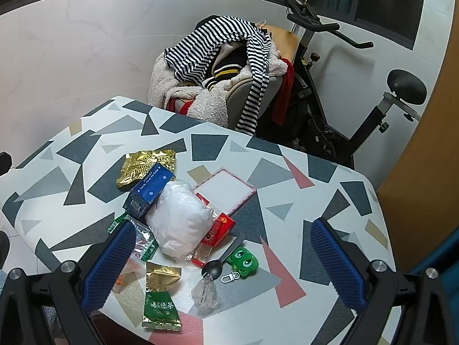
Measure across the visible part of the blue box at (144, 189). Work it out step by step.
Physical span ≈ 4.1 cm
Endpoints: (136, 183), (156, 198)
Span in pixels = √((156 - 136)² + (198 - 183)²) = 25 px
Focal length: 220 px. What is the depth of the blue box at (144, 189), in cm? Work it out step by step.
Distance = focal length × physical span / span in pixels = 220 × 4.1 / 25 = 36.1 cm
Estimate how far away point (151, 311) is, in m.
0.236
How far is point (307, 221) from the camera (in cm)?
42.9
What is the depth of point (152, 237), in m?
0.354
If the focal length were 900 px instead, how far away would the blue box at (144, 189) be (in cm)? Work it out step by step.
Distance = focal length × physical span / span in pixels = 900 × 4.1 / 25 = 147.6 cm
